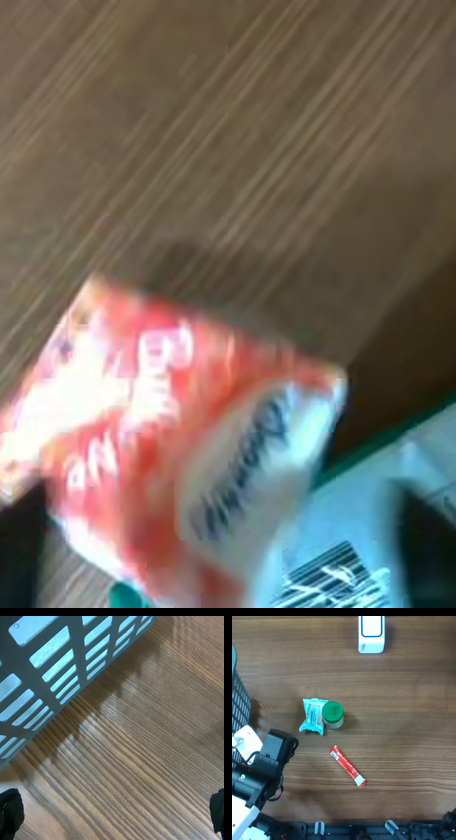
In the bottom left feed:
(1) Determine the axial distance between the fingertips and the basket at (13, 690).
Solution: around 4.0 cm
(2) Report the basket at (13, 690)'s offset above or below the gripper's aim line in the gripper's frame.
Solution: up: 4.2 cm
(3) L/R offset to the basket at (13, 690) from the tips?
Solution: left: 5.9 cm
